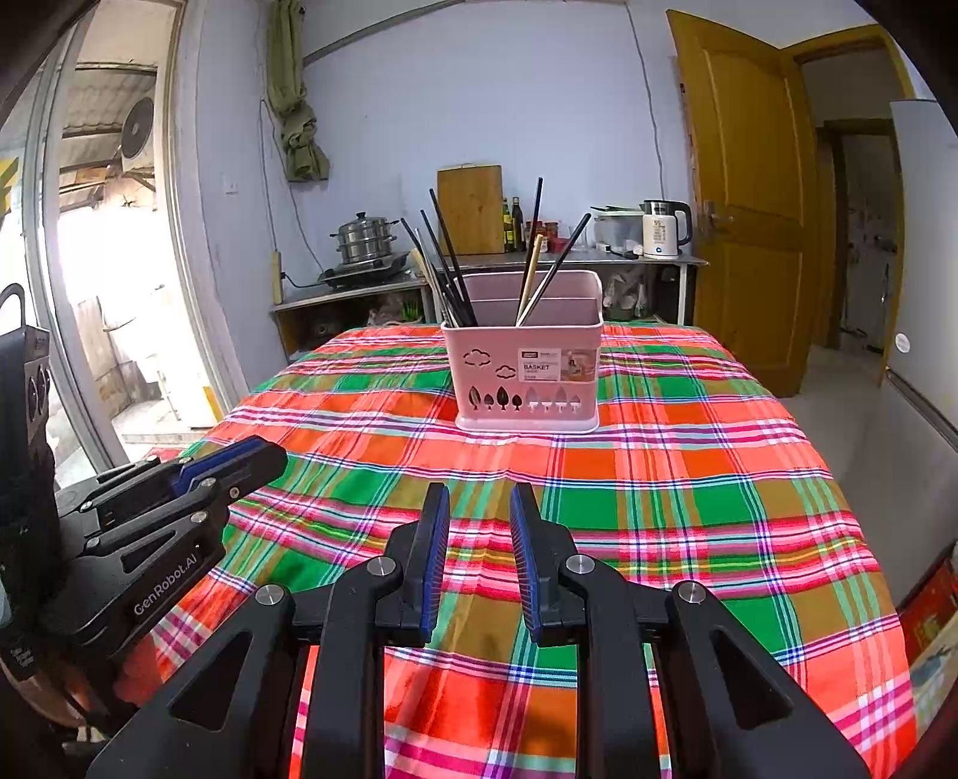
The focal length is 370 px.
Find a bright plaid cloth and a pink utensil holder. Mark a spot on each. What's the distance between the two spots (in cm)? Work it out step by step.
Bright plaid cloth: at (700, 480), depth ≈ 26.1 cm
Pink utensil holder: at (530, 377), depth ≈ 33.9 cm
Gap across the image ≈ 16.1 cm
Depth gap = 33.9 - 26.1 = 7.8 cm
Distance = √(gap across the image² + depth gap²) = √(16.1² + 7.8²) = 17.9 cm
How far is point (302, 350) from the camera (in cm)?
160.0
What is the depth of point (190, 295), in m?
1.06
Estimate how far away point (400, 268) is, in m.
1.57
